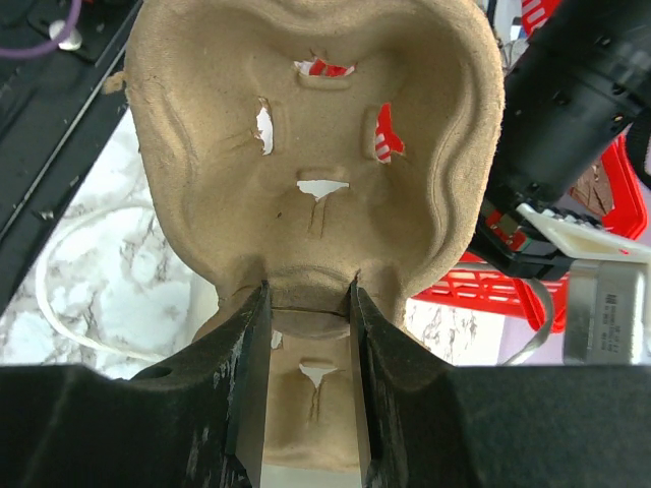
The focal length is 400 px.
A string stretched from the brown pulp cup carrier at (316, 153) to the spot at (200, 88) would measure 5 cm.
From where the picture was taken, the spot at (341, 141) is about 16 cm away.
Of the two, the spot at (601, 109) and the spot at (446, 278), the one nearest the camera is the spot at (601, 109).
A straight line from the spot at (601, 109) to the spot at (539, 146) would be 3 cm long.
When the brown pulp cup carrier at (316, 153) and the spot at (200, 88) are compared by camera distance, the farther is the brown pulp cup carrier at (316, 153).
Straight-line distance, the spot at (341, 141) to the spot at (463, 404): 14 cm.
